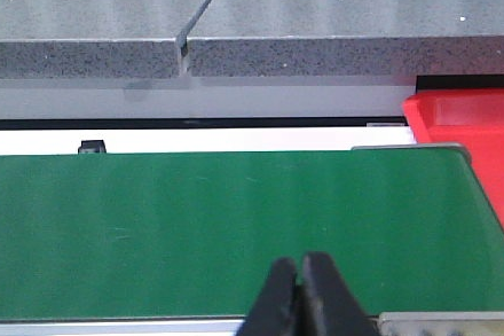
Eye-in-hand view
The green conveyor belt lies roughly 22.3 cm from the fingertips.
